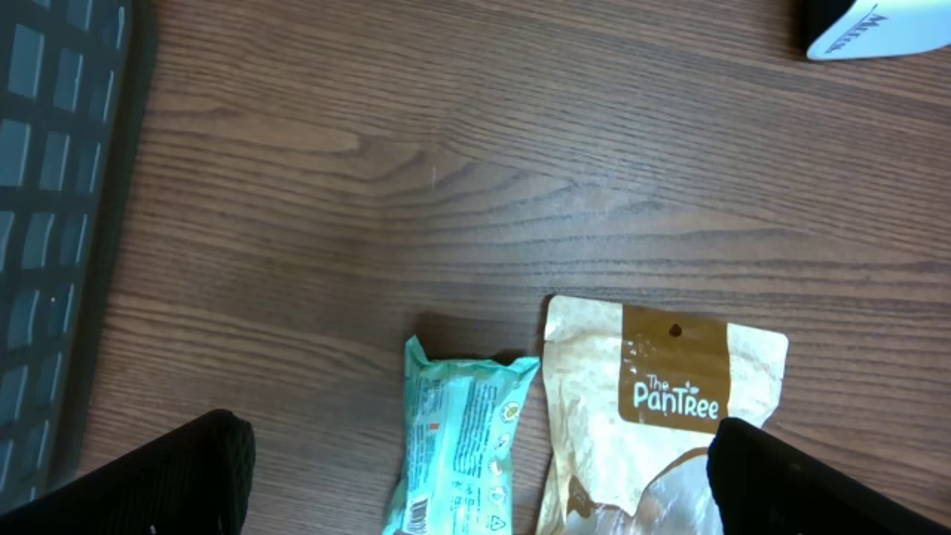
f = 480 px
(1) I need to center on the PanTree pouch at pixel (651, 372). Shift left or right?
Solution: Right.
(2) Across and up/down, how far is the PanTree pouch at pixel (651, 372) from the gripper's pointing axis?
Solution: Right by 10.0 centimeters and down by 10.2 centimeters.
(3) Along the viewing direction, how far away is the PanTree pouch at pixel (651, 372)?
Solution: 27.5 centimeters.
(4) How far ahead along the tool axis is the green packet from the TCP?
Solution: 13.9 centimeters.
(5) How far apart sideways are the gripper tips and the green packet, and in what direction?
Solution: Left by 0.7 centimeters.
